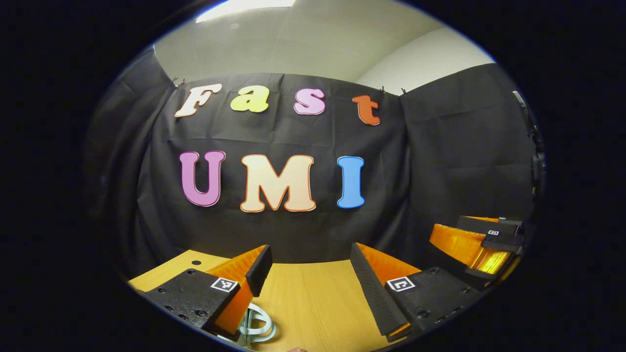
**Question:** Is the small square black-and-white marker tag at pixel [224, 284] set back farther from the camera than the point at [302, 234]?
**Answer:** no

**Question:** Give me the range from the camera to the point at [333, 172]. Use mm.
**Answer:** Maybe 739 millimeters.

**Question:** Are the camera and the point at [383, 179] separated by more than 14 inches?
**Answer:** yes

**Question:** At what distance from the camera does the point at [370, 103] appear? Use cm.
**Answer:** The point at [370, 103] sits about 81.7 centimeters away.

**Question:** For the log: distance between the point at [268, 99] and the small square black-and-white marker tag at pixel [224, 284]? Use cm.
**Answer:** It's about 84.1 centimeters.

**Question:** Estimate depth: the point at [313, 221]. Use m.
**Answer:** Depth: 0.706 meters.

